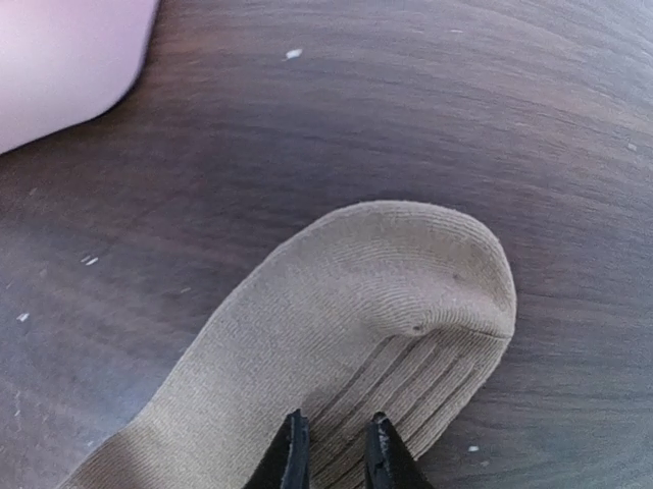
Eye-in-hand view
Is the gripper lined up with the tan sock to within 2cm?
No

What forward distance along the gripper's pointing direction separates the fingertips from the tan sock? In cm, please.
2.0cm

